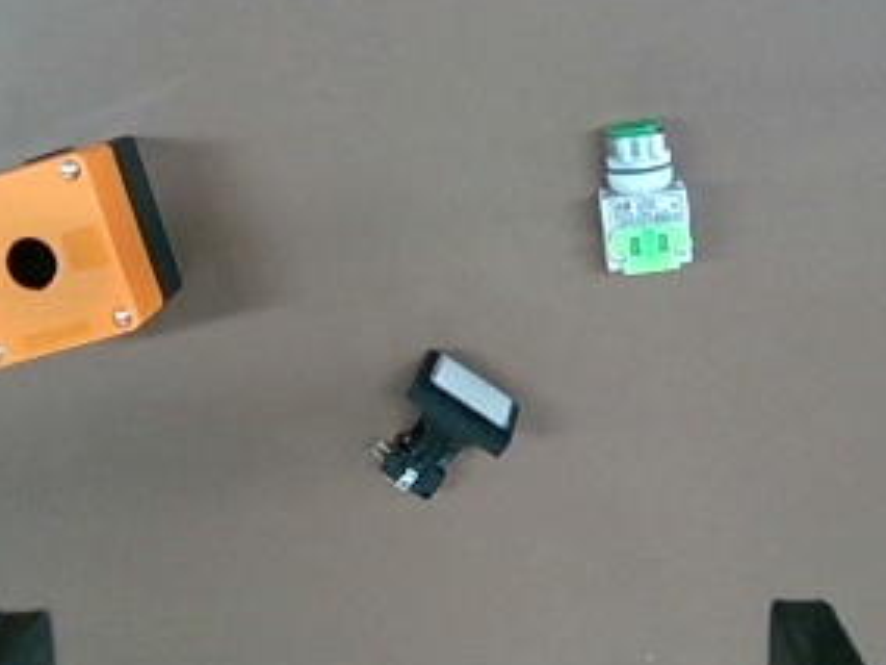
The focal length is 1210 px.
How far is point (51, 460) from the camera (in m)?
0.574
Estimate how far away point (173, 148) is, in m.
0.546
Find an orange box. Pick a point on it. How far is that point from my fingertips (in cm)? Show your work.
Where the fingertips would meet: pixel (420, 633), depth ~ 16.4 cm
Orange box: pixel (54, 248), depth ~ 49.0 cm
Forward = object depth - fingertip depth = 49.0 - 16.4 = 32.6 cm
Right of the fingertips ~ -16.9 cm
Down from the fingertips ~ -3.3 cm
Total distance = sqrt(forward**2 + right**2 + down**2) = sqrt(32.6**2 + (-16.9)**2 + (-3.3)**2) = 36.9 cm
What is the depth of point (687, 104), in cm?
53.7
